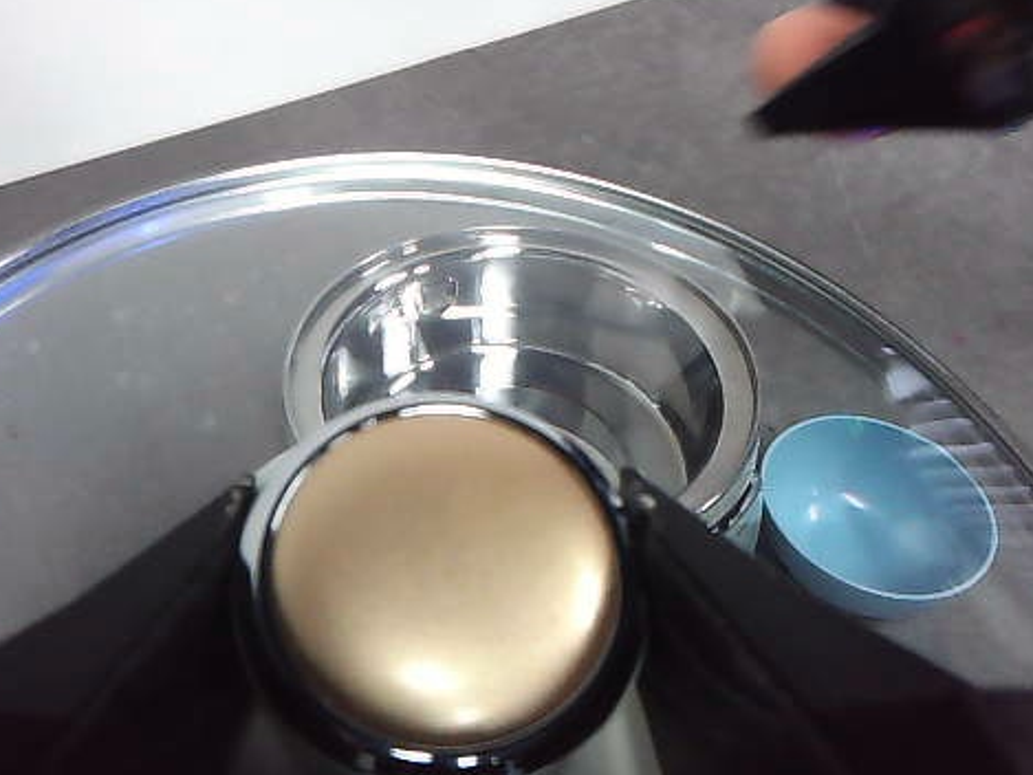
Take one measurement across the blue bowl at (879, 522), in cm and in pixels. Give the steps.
Real size: about 10.6 cm
Edges: (879, 421), (879, 617)
Apparent size = 617 - 421 = 196 px
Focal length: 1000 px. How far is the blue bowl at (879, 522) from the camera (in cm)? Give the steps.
Distance from the camera = focal length * real size / apparent size = 1000 * 10.6 / 196 = 54.1 cm
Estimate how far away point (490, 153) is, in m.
0.865
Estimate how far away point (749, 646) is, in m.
0.086
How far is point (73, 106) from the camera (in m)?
0.862
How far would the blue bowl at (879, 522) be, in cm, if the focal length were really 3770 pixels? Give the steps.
Distance from the camera = focal length * real size / apparent size = 3770 * 10.6 / 196 = 203.9 cm
